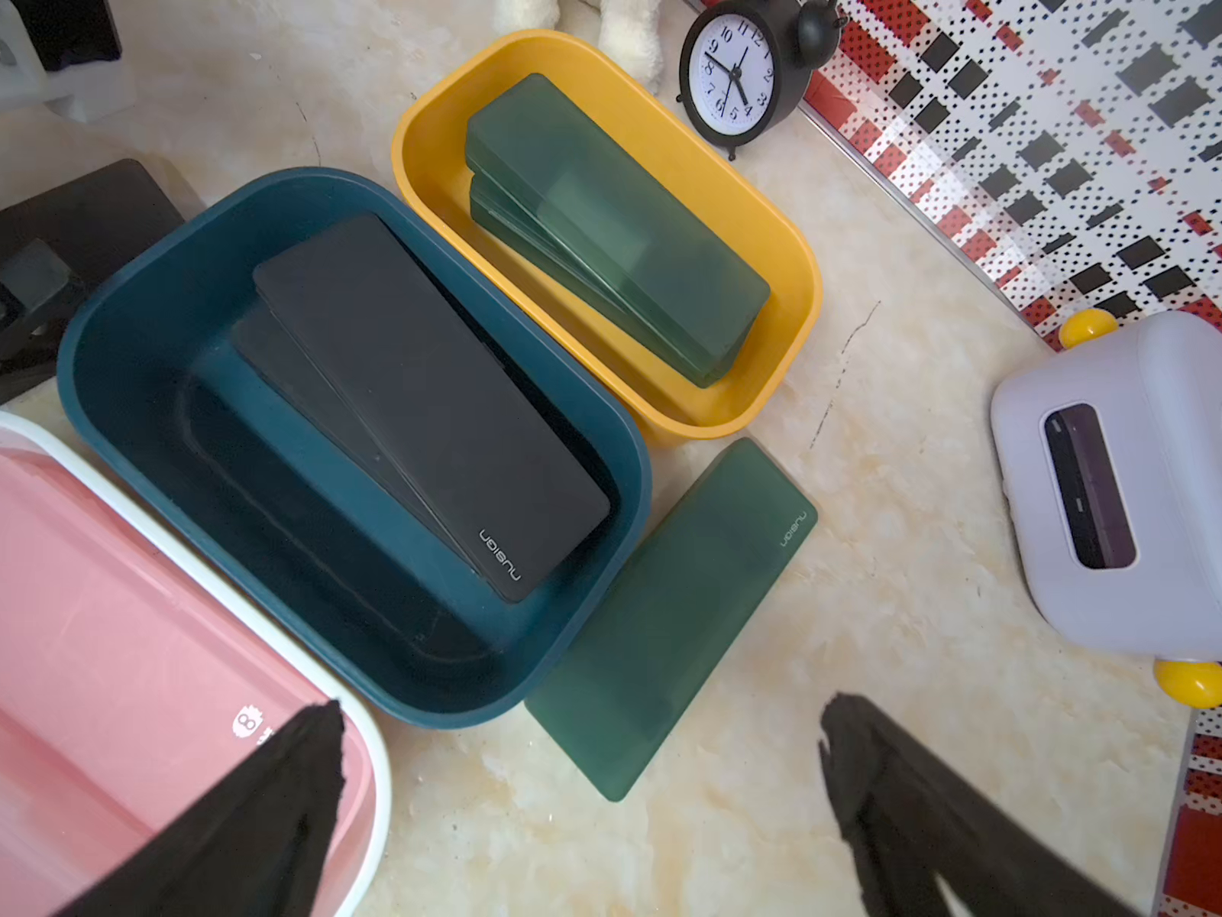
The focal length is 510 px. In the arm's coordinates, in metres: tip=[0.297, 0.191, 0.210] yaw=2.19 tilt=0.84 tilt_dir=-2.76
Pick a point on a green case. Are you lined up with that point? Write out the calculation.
Green case: at (688, 590)
Spot straight below the gripper: (497, 690)
Offset right in the image ≈ 0.108 m
Offset up in the image ≈ 0.046 m
Image right, in the arm's axes = (cos(yaw), sin(yaw)) = (cos(2.19), sin(2.19)) = (-0.580, 0.814)
Image up, in the arm's axes = (-sin(yaw), cos(yaw)) = (-0.814, -0.580)
Move = offset right × image right + offset up × image up = 0.108 × (-0.580, 0.814) + 0.046 × (-0.814, -0.580) = (-0.100, 0.061) m
Goal = tip + move = (0.297, 0.191) + (-0.100, 0.061) = (0.197, 0.252) m
Length of the move = √((-0.100)² + 0.061²) = 0.117 m
Lined up (within 0.02 m)? 0.117 ≥ 0.02, so no
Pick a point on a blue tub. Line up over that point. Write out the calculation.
Blue tub: at (173, 409)
Spot straight below the gripper: (497, 690)
Offset right in the image ≈ -0.172 m
Offset up in the image ≈ 0.122 m
Image right, in the arm's axes = (cos(yaw), sin(yaw)) = (cos(2.19), sin(2.19)) = (-0.580, 0.814)
Image up, in the arm's axes = (-sin(yaw), cos(yaw)) = (-0.814, -0.580)
Move = offset right × image right + offset up × image up = -0.172 × (-0.580, 0.814) + 0.122 × (-0.814, -0.580) = (0.000, -0.211) m
Goal = tip + move = (0.297, 0.191) + (0.000, -0.211) = (0.297, -0.020) m
Length of the move = √(0.000² + (-0.211)²) = 0.211 m
Lined up to begin with (within 0.02 m)? 0.211 ≥ 0.02, so no
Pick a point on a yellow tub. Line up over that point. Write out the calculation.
Yellow tub: at (535, 52)
Spot straight below the gripper: (497, 690)
Offset right in the image ≈ -0.001 m
Offset up in the image ≈ 0.345 m
Image right, in the arm's axes = (cos(yaw), sin(yaw)) = (cos(2.19), sin(2.19)) = (-0.580, 0.814)
Image up, in the arm's axes = (-sin(yaw), cos(yaw)) = (-0.814, -0.580)
Move = offset right × image right + offset up × image up = -0.001 × (-0.580, 0.814) + 0.345 × (-0.814, -0.580) = (-0.280, -0.201) m
Goal = tip + move = (0.297, 0.191) + (-0.280, -0.201) = (0.017, -0.010) m
Length of the move = √((-0.280)² + (-0.201)²) = 0.345 m
Lined up to begin with (within 0.02 m)? 0.345 ≥ 0.02, so no
